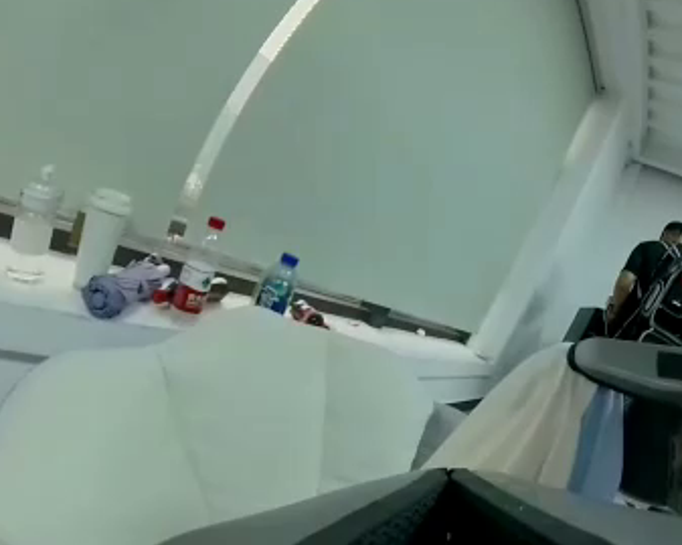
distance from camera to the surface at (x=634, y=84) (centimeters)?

Measured from the camera, the surface at (x=634, y=84) is 148.9 cm away.

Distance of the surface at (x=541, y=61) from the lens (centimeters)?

Looking through the camera, the surface at (x=541, y=61) is about 127.3 cm away.

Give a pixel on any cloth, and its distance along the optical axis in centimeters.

(x=519, y=416), 15.4 cm

